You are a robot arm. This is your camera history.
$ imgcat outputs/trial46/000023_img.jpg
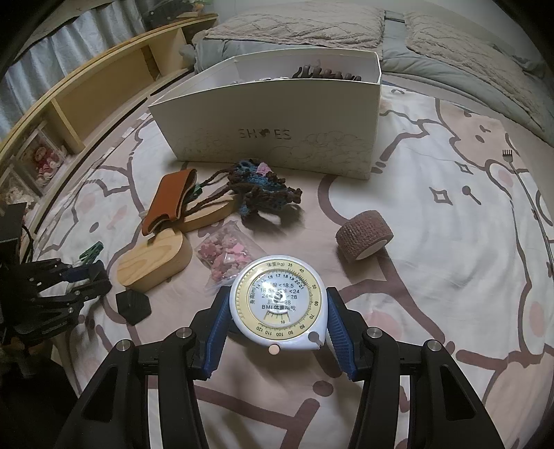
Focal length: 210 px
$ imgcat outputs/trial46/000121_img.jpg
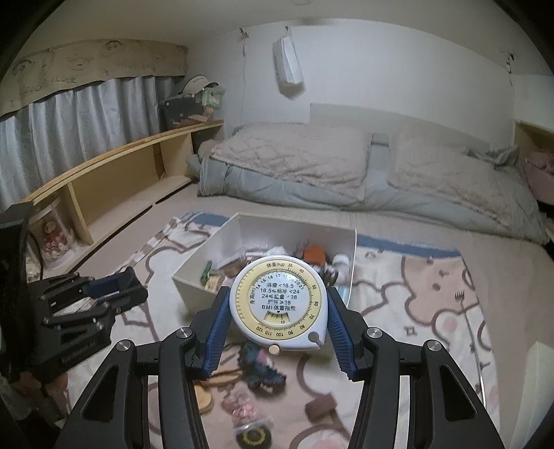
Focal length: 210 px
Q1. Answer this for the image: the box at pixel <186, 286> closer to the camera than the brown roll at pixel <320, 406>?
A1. no

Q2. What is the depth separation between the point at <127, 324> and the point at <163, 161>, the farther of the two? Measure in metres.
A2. 0.758 m

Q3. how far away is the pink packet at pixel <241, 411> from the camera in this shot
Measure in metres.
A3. 0.229 m

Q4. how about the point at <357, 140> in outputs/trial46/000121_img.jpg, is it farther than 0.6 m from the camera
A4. yes

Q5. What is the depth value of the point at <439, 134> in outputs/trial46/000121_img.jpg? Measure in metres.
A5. 0.846 m

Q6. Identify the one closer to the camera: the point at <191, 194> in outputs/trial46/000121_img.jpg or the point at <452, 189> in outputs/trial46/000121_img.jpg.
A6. the point at <452, 189> in outputs/trial46/000121_img.jpg

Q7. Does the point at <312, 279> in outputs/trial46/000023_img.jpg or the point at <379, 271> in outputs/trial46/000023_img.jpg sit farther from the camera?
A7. the point at <379, 271> in outputs/trial46/000023_img.jpg

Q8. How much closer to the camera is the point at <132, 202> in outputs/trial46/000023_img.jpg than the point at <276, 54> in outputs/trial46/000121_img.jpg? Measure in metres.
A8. 0.565 m

